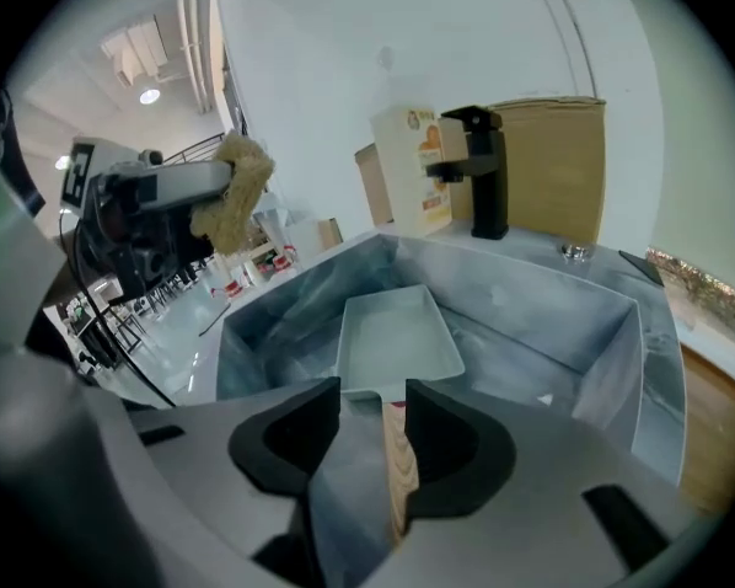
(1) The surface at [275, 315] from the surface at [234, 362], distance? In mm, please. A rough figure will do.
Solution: 114 mm
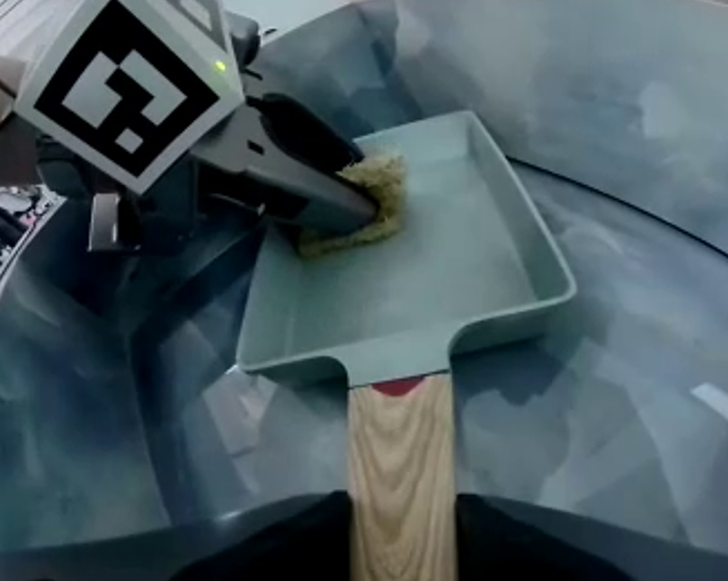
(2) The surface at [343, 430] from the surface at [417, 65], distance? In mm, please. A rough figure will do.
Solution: 282 mm
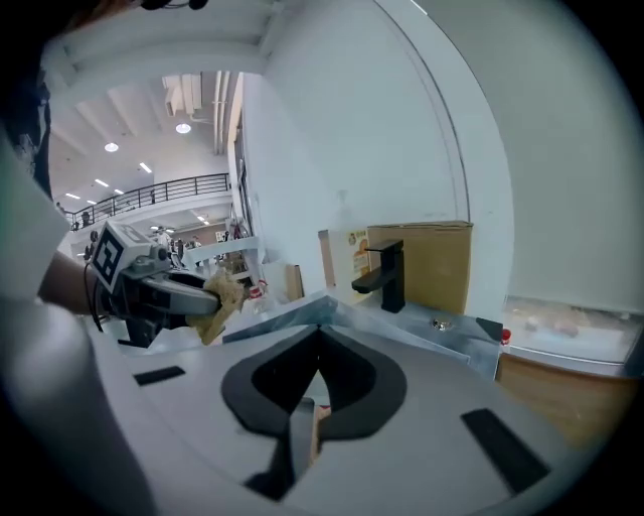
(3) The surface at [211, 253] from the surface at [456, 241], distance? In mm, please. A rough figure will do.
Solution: 1389 mm
